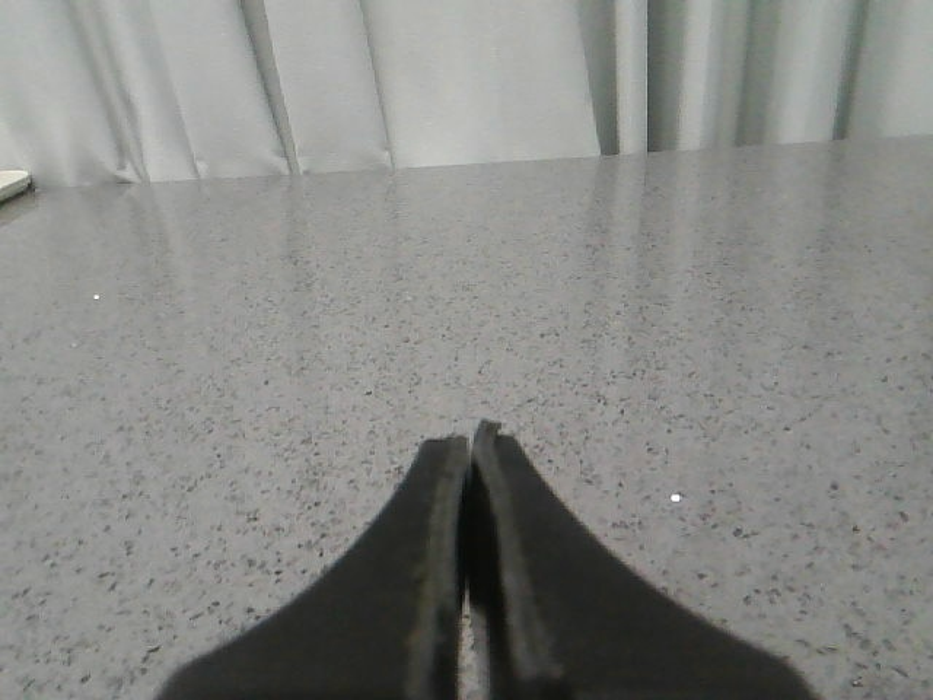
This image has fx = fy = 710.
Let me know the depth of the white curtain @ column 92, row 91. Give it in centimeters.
64.5cm
